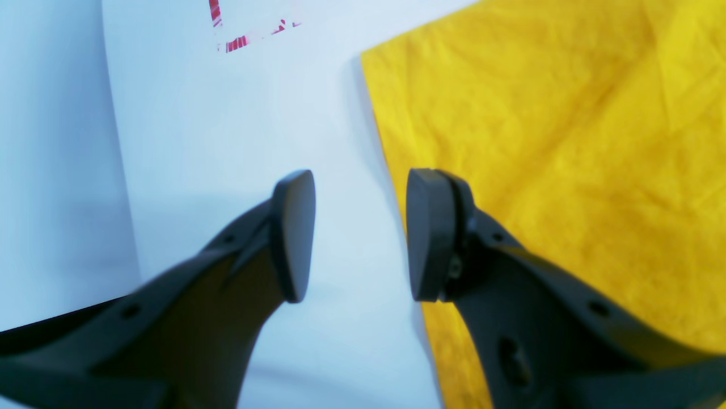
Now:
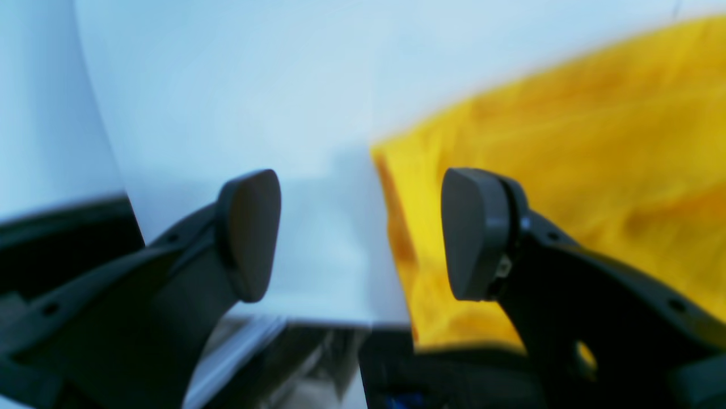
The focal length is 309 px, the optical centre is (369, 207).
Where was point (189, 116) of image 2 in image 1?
hidden
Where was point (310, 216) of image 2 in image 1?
[341, 373]
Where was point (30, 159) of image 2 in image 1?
[50, 269]
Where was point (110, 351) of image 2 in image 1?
on the gripper
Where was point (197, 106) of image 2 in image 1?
hidden
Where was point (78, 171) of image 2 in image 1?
[95, 280]
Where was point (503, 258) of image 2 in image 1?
on the gripper
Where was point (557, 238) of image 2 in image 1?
on the gripper
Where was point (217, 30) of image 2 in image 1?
[264, 183]
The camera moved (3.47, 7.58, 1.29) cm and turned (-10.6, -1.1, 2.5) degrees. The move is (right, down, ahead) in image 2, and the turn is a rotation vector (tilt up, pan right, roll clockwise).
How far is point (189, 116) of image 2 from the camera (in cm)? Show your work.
In image 1: hidden, so can't triangulate
Depth by eye ≈ 28.1 cm
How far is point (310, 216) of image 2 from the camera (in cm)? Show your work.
In image 1: (341, 373)
Lens distortion: small
With the camera's turn undone = (341, 373) rotated by (10.6, 1.1, -2.5) degrees = (354, 306)
Parallax in y = 306 - 216 = 90 px
Pixels from centre = 306 - 207 = 99 px
Depth = (focal length × move down - pixels from centre × move ahead) / parallax = (309 × 7.58 - 99 × 1.29) / 90 = (2342.22 - 127.71) / 90 = 2214.51 / 90 = 24.6 cm
